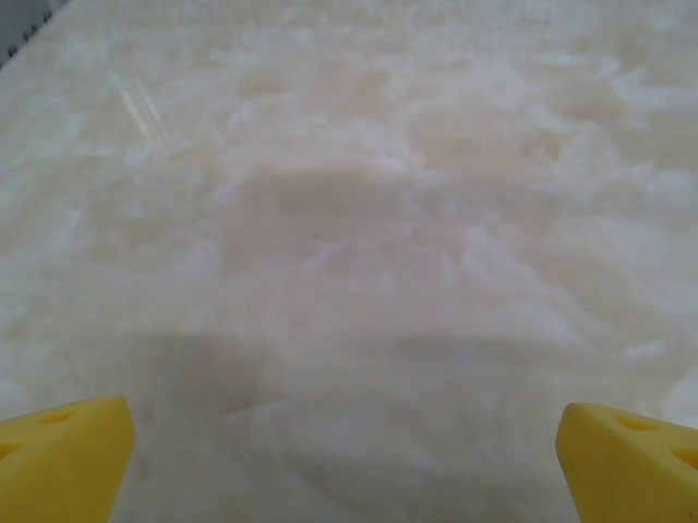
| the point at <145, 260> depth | 18cm. |
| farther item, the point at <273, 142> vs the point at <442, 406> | The point at <273, 142>. |
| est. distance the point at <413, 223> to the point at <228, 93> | 14cm. |
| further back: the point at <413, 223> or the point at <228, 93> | The point at <228, 93>. |
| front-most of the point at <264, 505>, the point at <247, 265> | The point at <264, 505>. |
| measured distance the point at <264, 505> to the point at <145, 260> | 11cm. |
